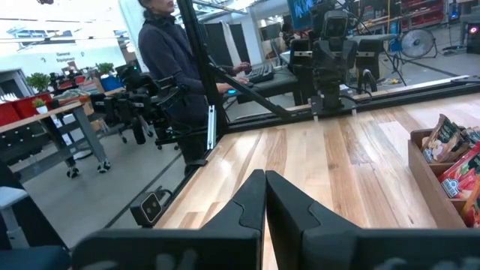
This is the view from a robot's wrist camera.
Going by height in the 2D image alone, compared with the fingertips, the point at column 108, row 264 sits lower.
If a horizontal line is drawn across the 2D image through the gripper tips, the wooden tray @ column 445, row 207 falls below it.
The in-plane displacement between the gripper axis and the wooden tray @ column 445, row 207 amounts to 22 cm to the right and 11 cm down.
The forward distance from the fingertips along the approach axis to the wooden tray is 13 cm.
